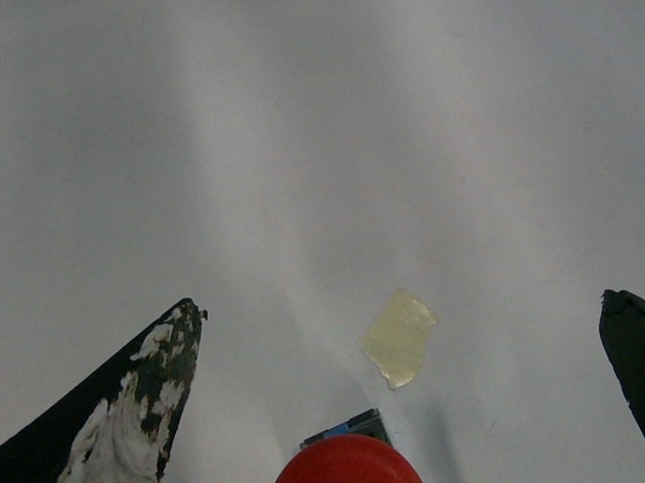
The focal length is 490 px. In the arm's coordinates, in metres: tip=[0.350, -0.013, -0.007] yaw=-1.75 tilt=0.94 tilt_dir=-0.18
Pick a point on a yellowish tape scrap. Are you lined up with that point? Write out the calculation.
Yellowish tape scrap: pixel (400, 337)
Going straight down, the gripper lands at: (390, 360)
Gap right in the picture ≈ 0.004 m
Gap up in the picture ≈ 0.009 m
Picture right, in the arm's axes = (cos(yaw), sin(yaw)) = (cos(-1.75), sin(-1.75)) = (-0.178, -0.984)
Picture up, in the arm's axes = (-sin(yaw), cos(yaw)) = (0.984, -0.178)
Move = gap right · picture right + gap up · picture up = 0.004 · (-0.178, -0.984) + 0.009 · (0.984, -0.178) = (0.008, -0.006) m
New position = tip + move = (0.350, -0.013) + (0.008, -0.006) = (0.358, -0.019) m
Distance to move = √(0.008² + (-0.006)²) = 0.010 m
Lined up (within 0.02 m)? 0.010 < 0.02, so yes
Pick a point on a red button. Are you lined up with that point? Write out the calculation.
Red button: pixel (348, 458)
Going straight down, the gripper lands at: (390, 360)
Gap right in the picture ≈ -0.013 m
Gap up in the picture ≈ -0.028 m
Picture right, in the arm's axes = (cos(yaw), sin(yaw)) = (cos(-1.75), sin(-1.75)) = (-0.178, -0.984)
Picture up, in the arm's axes = (-sin(yaw), cos(yaw)) = (0.984, -0.178)
Move = gap right · picture right + gap up · picture up = -0.013 · (-0.178, -0.984) + (-0.028) · (0.984, -0.178) = (-0.025, 0.018) m
New position = tip + move = (0.350, -0.013) + (-0.025, 0.018) = (0.325, 0.005) m
Distance to move = √((-0.025)² + 0.018²) = 0.031 m
Lined up (within 0.02 m)? 0.031 ≥ 0.02, so no
